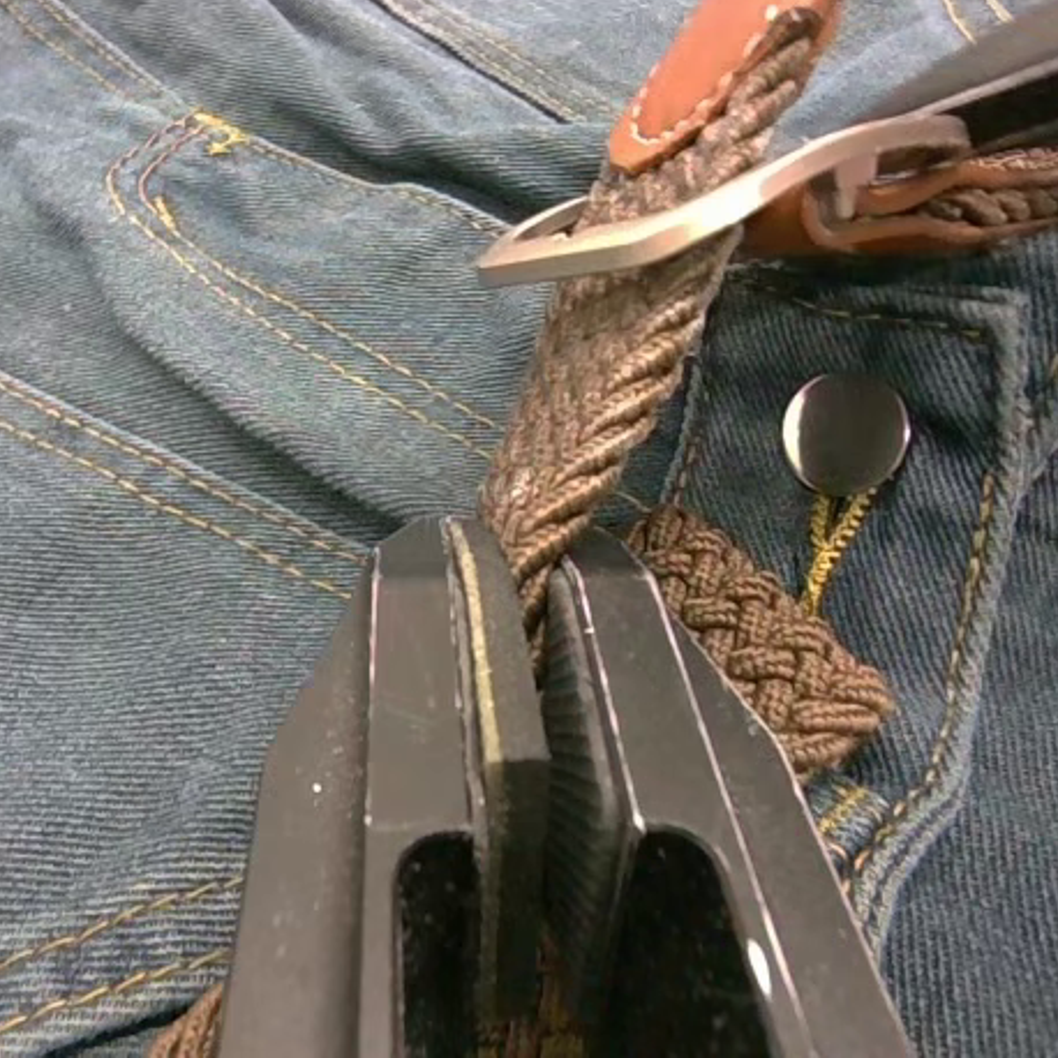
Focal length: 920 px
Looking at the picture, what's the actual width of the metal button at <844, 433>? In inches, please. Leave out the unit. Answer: 0.6
